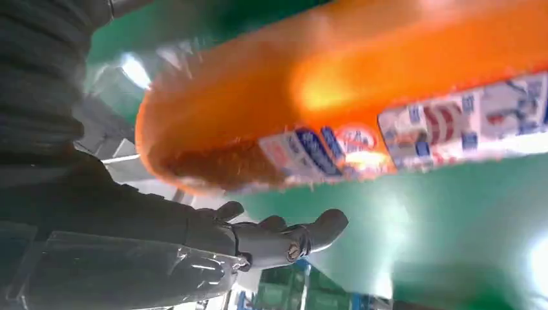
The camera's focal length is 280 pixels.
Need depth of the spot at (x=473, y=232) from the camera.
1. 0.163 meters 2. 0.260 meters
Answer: 2
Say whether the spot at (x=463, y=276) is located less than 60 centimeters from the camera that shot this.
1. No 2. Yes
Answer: 2
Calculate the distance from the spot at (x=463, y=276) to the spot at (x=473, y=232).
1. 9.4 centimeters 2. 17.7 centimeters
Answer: 2
